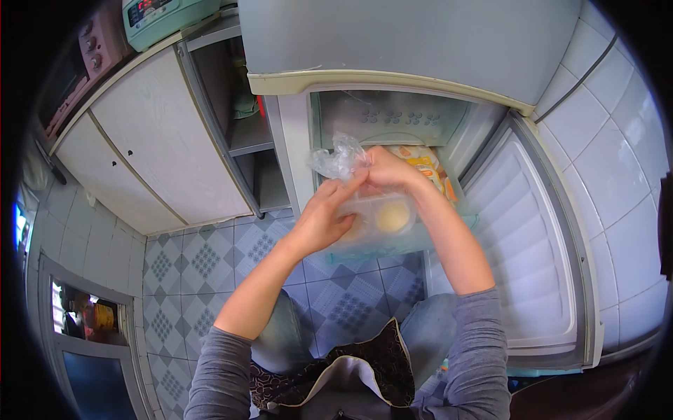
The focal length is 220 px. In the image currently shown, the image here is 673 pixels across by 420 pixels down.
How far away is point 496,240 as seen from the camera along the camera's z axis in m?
0.379

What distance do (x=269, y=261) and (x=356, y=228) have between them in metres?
0.157

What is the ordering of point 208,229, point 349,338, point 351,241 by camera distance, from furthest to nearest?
point 208,229 → point 349,338 → point 351,241

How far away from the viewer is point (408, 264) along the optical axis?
2.837 ft

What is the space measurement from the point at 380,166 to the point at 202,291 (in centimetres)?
85.8

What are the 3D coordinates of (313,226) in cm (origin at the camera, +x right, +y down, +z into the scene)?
(-4.6, 0.2, 30.9)

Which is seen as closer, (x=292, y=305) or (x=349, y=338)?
(x=292, y=305)

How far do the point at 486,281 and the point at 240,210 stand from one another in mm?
845

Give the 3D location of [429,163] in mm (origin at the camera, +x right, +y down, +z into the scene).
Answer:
(221, -164, 521)

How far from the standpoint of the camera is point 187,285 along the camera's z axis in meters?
0.721

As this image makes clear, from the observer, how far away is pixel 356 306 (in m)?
0.771

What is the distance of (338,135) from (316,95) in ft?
0.320

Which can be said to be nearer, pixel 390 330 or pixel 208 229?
pixel 390 330

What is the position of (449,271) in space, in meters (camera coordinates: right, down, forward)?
(0.160, 0.071, 0.298)

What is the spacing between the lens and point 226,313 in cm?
28.7

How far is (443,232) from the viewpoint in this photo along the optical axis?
0.939ft

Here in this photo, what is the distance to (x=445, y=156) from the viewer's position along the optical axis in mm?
535

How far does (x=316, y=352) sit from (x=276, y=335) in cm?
41.5

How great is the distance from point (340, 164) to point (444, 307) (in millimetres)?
386

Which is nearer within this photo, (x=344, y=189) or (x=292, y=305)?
(x=344, y=189)

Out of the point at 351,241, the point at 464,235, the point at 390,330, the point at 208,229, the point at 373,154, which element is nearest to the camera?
the point at 464,235

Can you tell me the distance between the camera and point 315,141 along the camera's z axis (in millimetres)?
438

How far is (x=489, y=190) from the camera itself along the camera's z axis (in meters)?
0.401
